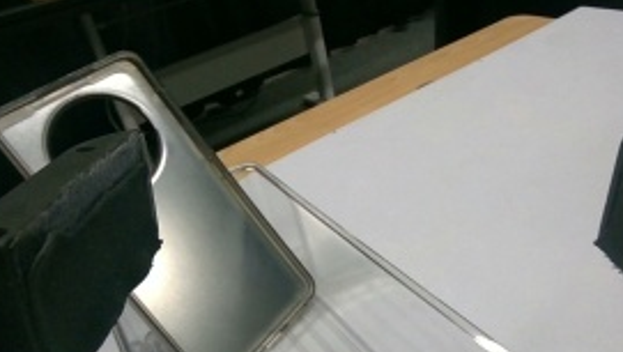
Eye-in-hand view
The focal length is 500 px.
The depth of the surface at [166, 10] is 187.4 cm.
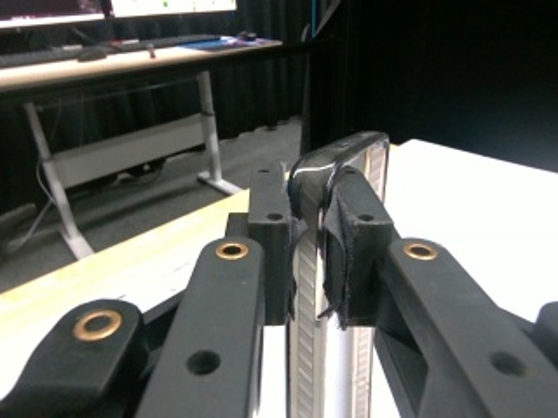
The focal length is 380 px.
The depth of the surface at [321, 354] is 10.5 cm.
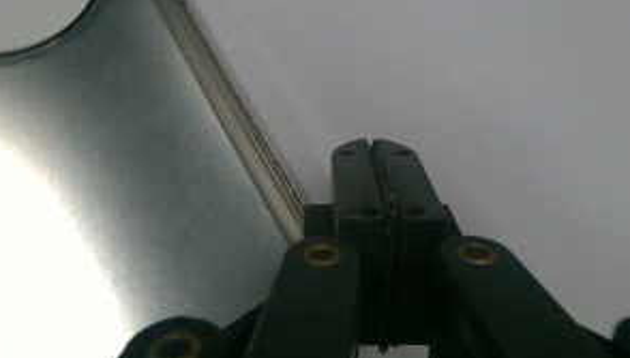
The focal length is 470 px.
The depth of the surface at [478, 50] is 13.8 cm.
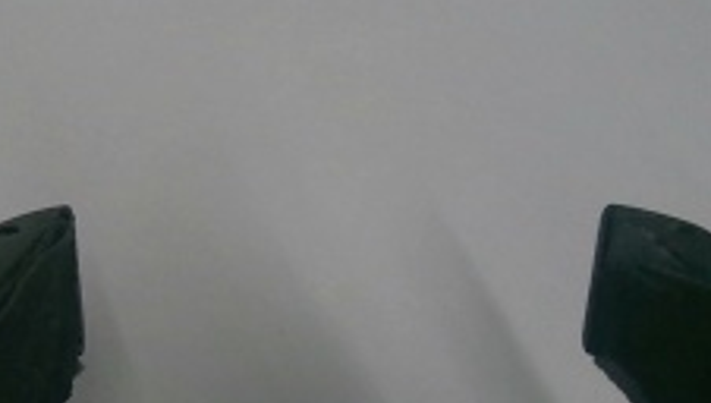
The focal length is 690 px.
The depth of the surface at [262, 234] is 13.3 cm.
